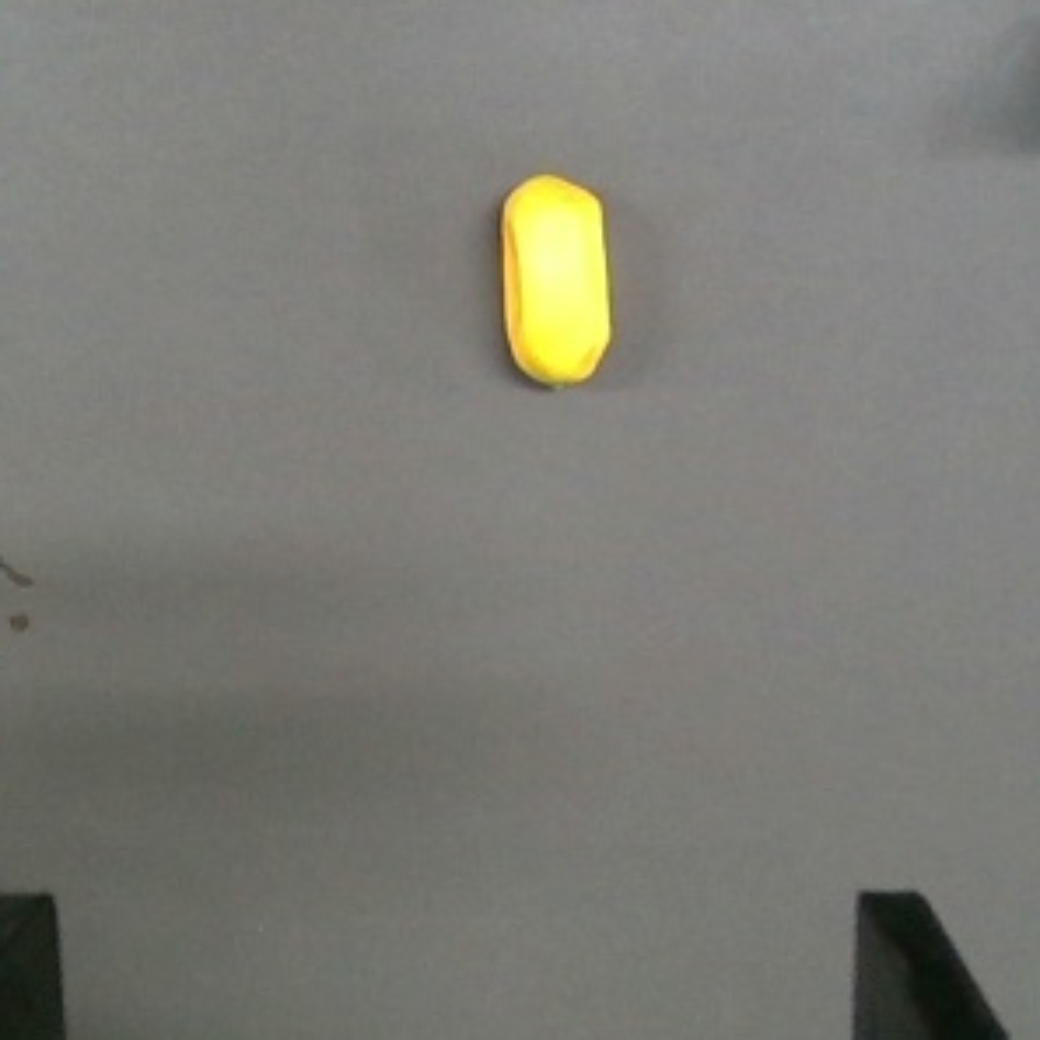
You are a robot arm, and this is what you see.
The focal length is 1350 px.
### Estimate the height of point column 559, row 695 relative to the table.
0 mm

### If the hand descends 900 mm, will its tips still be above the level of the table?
No

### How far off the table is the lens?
567 mm

